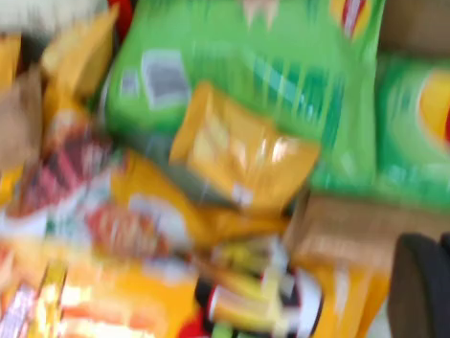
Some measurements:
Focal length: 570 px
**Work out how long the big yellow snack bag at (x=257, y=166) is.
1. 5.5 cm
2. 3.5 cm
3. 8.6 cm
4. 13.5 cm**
3. 8.6 cm

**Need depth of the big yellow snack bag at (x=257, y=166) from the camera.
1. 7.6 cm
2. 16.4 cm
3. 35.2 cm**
3. 35.2 cm

